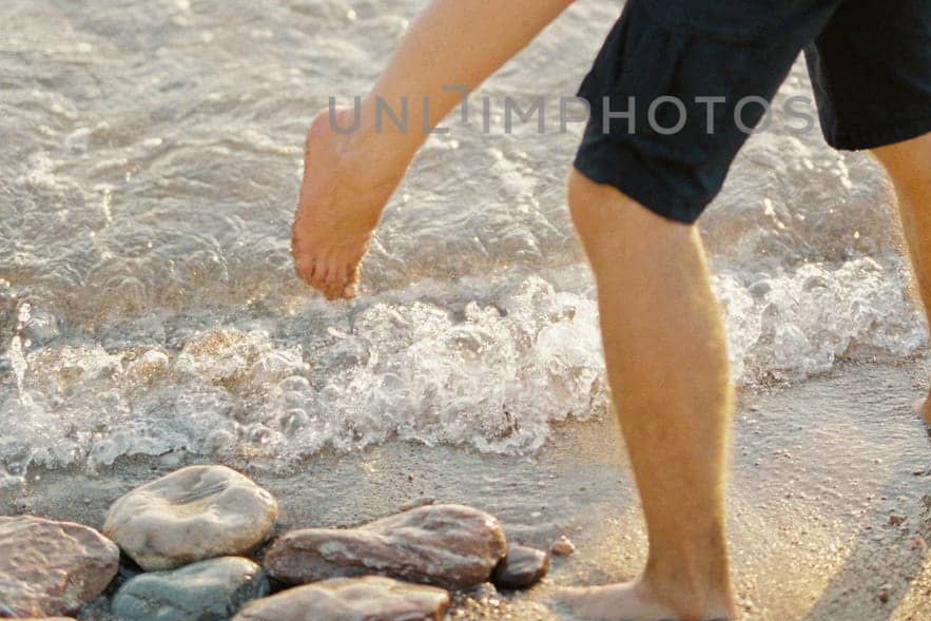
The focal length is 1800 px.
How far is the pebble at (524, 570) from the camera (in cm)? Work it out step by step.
Opposite edges: (495, 567), (549, 567)
Real span: about 7.6 cm
Span in the image = 549 - 495 = 54 px
Distance from the camera = focal length * real span / span in the image = 1800 * 7.6 / 54 = 253.3 cm
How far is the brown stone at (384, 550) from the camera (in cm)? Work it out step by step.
Opposite edges: (269, 546), (507, 546)
Real span: about 33.4 cm
Span in the image = 507 - 269 = 238 px
Distance from the camera = focal length * real span / span in the image = 1800 * 33.4 / 238 = 252.6 cm
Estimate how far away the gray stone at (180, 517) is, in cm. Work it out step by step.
Opposite edges: (104, 532), (275, 500)
Real span: about 25.7 cm
Span in the image = sqrt((275 - 104)^2 + (532 - 500)^2) = 174 px
Distance from the camera = focal length * real span / span in the image = 1800 * 25.7 / 174 = 265.9 cm
